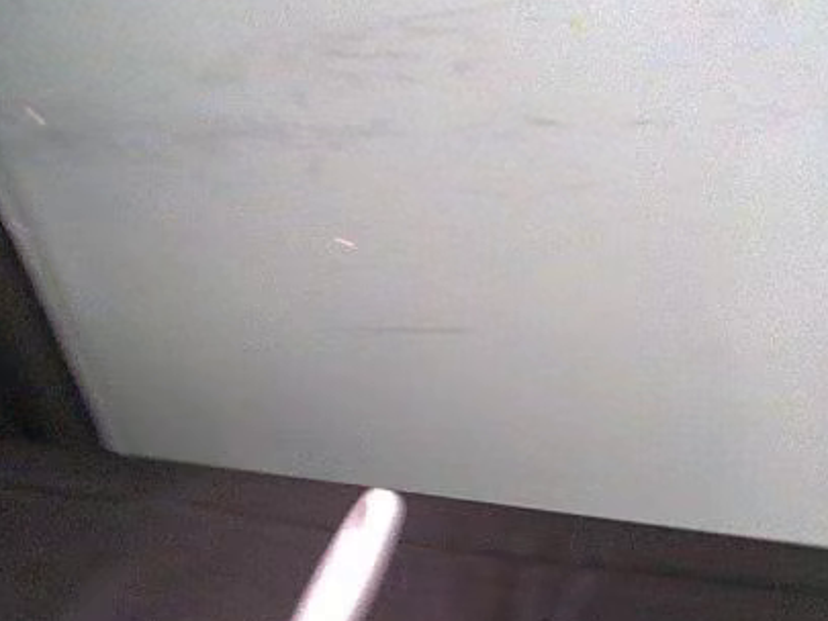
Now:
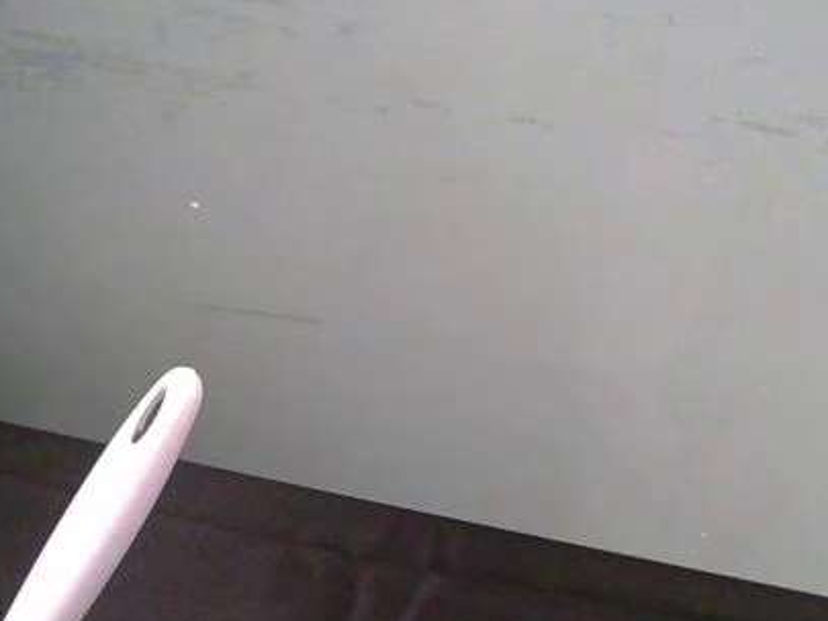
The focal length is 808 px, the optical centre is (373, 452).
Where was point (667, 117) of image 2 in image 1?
[782, 98]
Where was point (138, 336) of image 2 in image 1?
[308, 360]
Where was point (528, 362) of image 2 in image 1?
[670, 344]
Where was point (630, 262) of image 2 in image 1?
[761, 239]
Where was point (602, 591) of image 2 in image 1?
[739, 576]
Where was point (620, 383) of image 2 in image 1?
[765, 353]
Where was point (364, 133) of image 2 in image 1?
[489, 158]
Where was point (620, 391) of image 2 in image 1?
[766, 360]
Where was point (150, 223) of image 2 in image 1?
[308, 263]
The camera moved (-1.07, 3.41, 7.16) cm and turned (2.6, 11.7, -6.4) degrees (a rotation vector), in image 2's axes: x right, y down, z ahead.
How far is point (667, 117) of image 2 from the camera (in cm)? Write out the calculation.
In image 1: (782, 98)
Lens distortion: small
Without the rotation = (782, 98) rotated by (-2.6, -11.7, 6.4) degrees = (618, 201)
Disparity in y = 201 - 117 = 84 px
Pixels from centre = 201 - 452 = -251 px
Depth = (focal length · move down - pixels from centre · move ahead) / disparity = (808 · 3.41 - (-251) · 7.16) / 84 = (2755.28 - (-1797.16)) / 84 = 4552.44 / 84 = 54.2 cm
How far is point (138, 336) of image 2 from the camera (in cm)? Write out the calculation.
In image 1: (308, 360)
Lens distortion: small
Without the rotation = (308, 360) rotated by (-2.6, -11.7, 6.4) degrees = (147, 378)
Disparity in y = 378 - 336 = 42 px
Pixels from centre = 378 - 452 = -74 px
Depth = (focal length · move down - pixels from centre · move ahead) / disparity = (808 · 3.41 - (-74) · 7.16) / 42 = (2755.28 - (-529.84)) / 42 = 3285.12 / 42 = 78.2 cm
